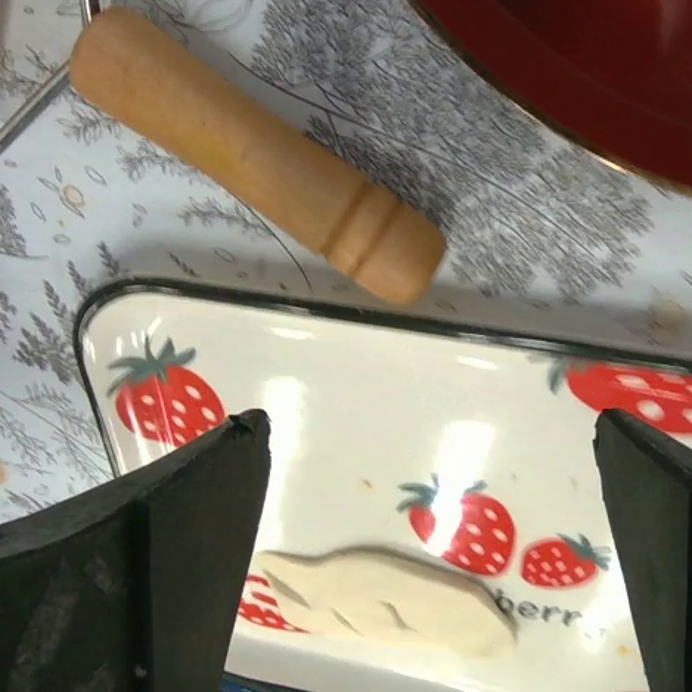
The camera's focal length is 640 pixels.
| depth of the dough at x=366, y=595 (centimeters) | 31.7 |
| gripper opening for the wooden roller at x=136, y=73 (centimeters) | 2.5 |
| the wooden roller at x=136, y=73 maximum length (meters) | 0.117 |
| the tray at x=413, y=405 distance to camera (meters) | 0.247 |
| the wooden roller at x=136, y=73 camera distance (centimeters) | 17.3 |
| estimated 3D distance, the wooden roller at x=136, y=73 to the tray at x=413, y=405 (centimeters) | 14.3 |
